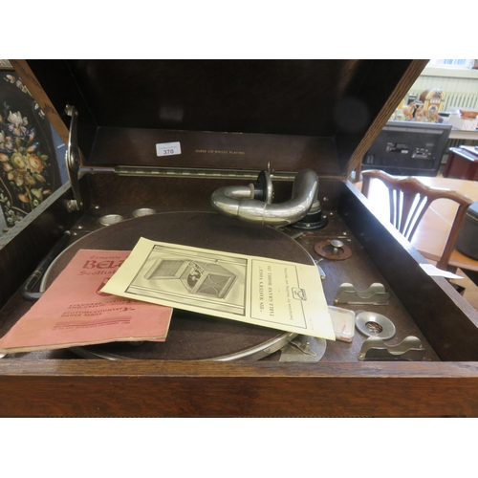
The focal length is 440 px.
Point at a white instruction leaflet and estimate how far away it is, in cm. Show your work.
Position in the image: (227, 286)
Edges: (121, 267), (326, 305)
Size in the image = sqrt((326 - 121)**2 + (305 - 267)**2) = 208 px
Actual size ~ 20.4 cm
Distance = focal length * actual size / size in the image = 440 * 20.4 / 208 = 43.2 cm
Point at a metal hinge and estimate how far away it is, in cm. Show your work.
Position in the image: (201, 172)
Edges: (115, 170), (294, 176)
Size in the image = sqrt((294 - 115)**2 + (176 - 170)**2) = 179 px
Actual size ~ 26.2 cm
Distance = focal length * actual size / size in the image = 440 * 26.2 / 179 = 64.4 cm
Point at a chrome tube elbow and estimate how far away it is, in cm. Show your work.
Position in the image: (264, 209)
Edges: (214, 208), (316, 197)
Size in the image = sqrt((316 - 214)**2 + (208 - 197)**2) = 103 px
Actual size ~ 12.0 cm
Distance = focal length * actual size / size in the image = 440 * 12.0 / 103 = 51.3 cm
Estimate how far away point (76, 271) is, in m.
0.446
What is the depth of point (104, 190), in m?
0.642
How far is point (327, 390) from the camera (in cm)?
33.5
